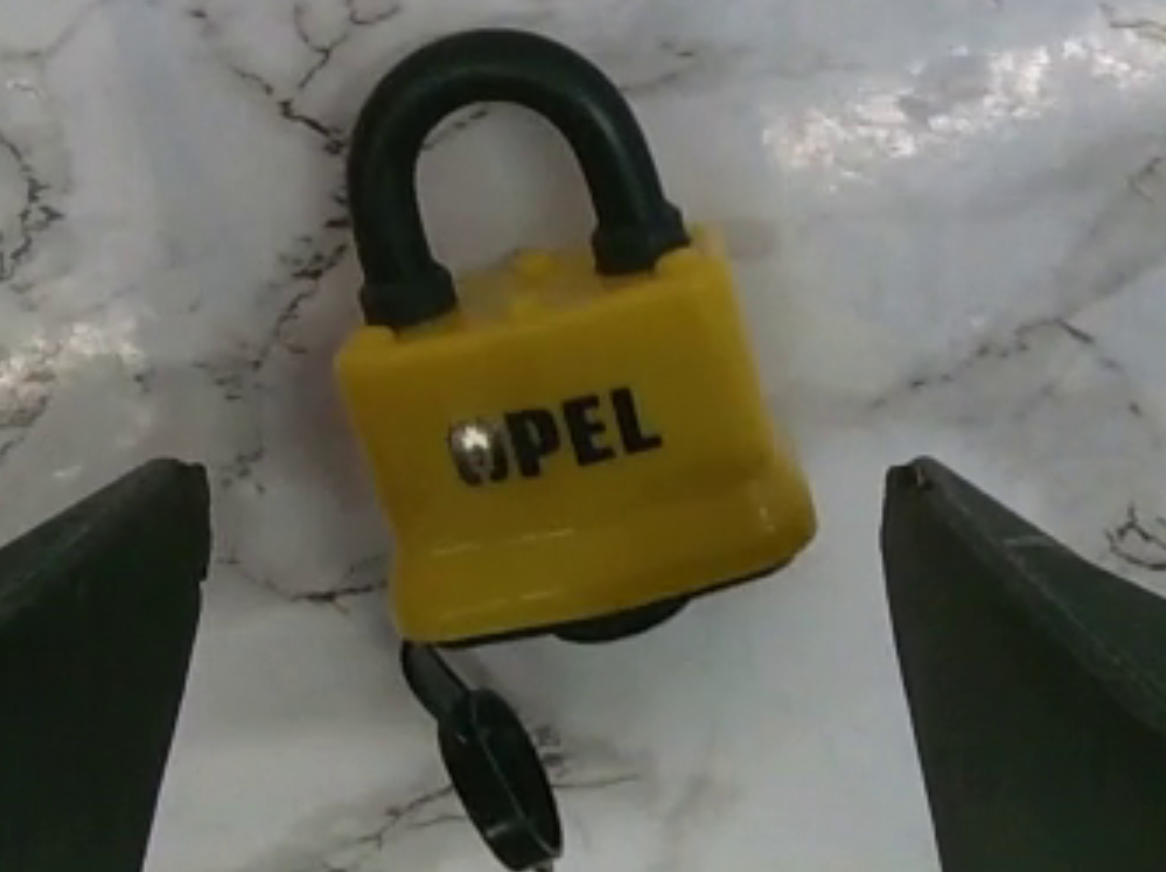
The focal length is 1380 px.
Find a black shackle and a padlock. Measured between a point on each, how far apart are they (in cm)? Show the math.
Black shackle: pixel (477, 68), depth ≈ 14.5 cm
Padlock: pixel (579, 457), depth ≈ 14.5 cm
Gap in the image plane ≈ 4.2 cm
Depth gap = 14.5 - 14.5 = 0.0 cm
Distance = sqrt(gap in the image plane^2 + depth gap^2) = sqrt(4.2^2 + 0.0^2) = 4.2 cm
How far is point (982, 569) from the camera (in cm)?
11.2
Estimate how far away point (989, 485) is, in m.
0.184
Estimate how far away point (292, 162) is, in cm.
15.8
